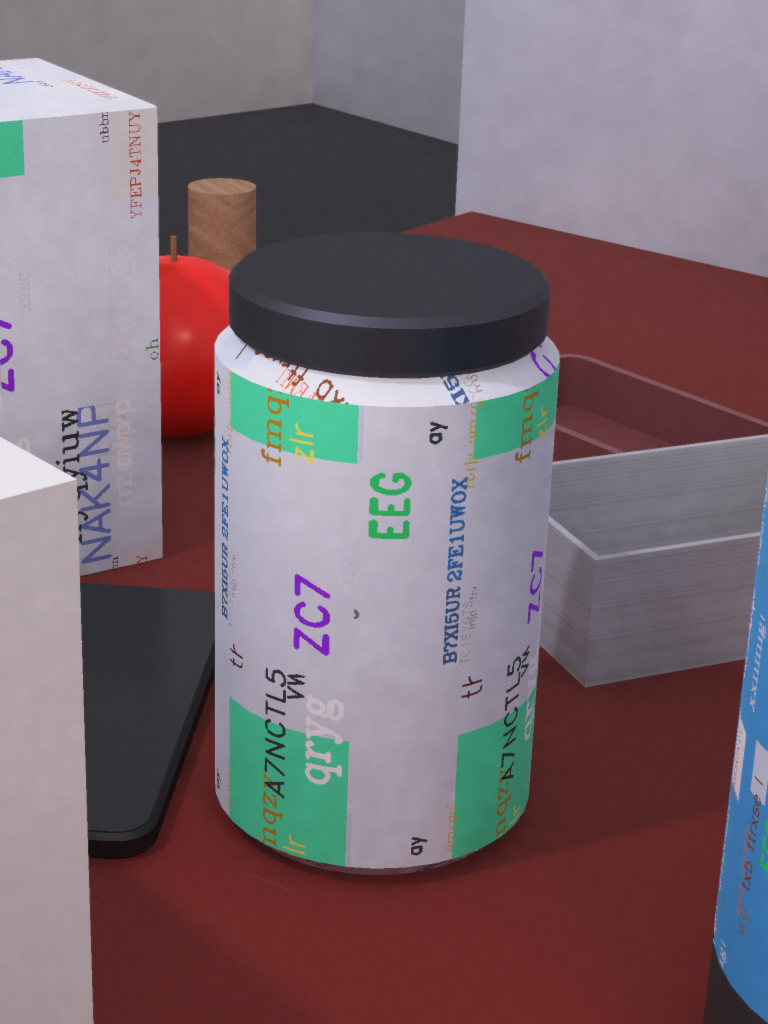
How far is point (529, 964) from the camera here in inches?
19.00

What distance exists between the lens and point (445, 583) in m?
0.480

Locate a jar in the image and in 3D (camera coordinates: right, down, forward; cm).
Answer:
[380,545], at (-0.1, 0.8, 47.3)

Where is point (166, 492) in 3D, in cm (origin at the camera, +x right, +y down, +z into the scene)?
(-8.3, -0.7, 75.3)

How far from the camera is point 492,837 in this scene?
52.1 cm

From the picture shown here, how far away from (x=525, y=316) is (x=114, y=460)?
237 mm

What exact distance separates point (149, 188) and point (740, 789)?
0.326m

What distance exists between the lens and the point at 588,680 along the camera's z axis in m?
0.617

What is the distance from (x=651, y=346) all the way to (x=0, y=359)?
1.306ft

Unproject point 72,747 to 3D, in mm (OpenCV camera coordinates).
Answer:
(-53, 40, 332)

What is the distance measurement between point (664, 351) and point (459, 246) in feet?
1.420

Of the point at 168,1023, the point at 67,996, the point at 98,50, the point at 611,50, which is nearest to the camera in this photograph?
the point at 67,996

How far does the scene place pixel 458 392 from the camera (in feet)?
1.521

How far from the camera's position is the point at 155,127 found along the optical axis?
0.635 meters

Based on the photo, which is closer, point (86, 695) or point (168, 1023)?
point (168, 1023)

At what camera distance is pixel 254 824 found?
51.9cm

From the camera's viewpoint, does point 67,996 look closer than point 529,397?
Yes

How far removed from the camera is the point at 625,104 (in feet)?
3.549
